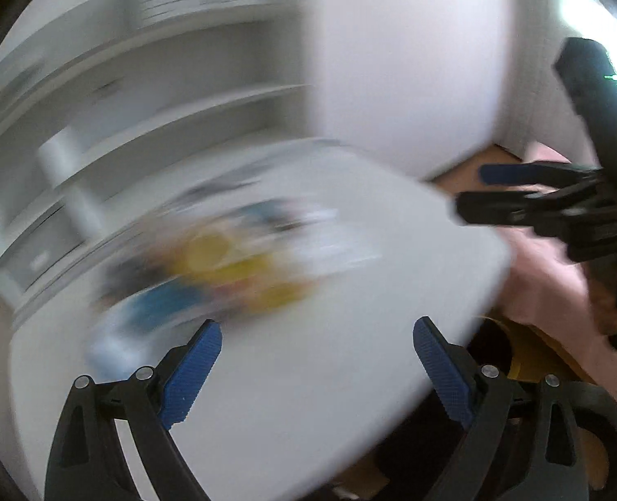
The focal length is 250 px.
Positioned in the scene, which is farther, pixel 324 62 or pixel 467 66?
pixel 467 66

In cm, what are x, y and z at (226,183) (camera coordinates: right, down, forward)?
(-13.2, -10.7, 37.9)

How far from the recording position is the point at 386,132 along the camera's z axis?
89.1 centimetres

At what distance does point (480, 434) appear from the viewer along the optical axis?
39 mm

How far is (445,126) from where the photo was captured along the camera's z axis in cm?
114.9

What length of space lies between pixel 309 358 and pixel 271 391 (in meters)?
0.042

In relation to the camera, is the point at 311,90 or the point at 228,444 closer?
the point at 228,444

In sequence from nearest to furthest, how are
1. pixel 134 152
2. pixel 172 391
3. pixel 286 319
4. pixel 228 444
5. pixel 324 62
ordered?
pixel 172 391 → pixel 228 444 → pixel 286 319 → pixel 134 152 → pixel 324 62

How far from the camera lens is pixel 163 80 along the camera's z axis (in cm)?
33.4

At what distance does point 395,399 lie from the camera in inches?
6.41

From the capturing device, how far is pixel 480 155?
5.897ft

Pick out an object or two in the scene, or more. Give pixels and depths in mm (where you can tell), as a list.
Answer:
- white table (355, 354): 193 mm
- pinkish cloth (552, 280)

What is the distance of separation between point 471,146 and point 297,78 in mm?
1818

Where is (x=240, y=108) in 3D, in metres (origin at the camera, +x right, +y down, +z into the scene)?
(-0.151, -0.313, 0.479)

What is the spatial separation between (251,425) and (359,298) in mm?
149

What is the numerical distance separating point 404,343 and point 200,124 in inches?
20.50

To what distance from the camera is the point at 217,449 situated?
138mm

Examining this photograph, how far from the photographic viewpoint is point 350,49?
0.563 meters
